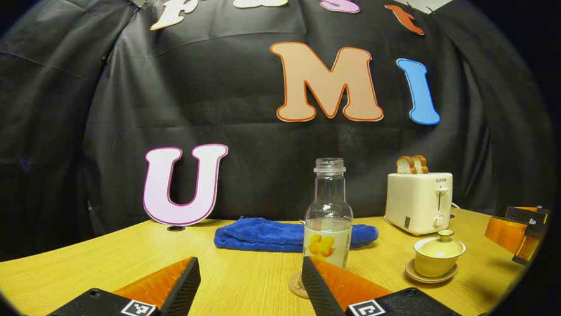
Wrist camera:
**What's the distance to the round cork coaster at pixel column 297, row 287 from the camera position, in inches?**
About 9.3 inches.

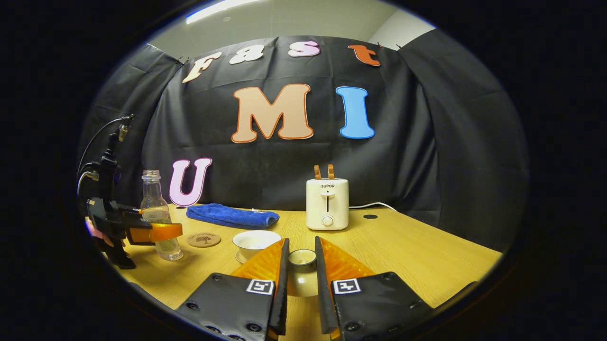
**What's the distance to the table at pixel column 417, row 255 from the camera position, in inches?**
About 8.3 inches.

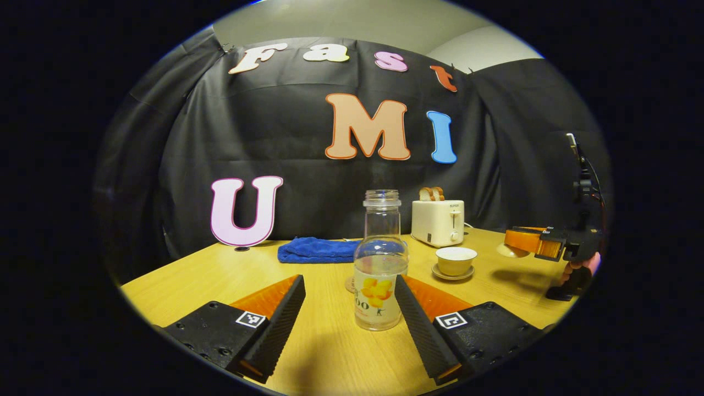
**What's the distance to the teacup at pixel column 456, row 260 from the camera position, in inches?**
About 11.0 inches.

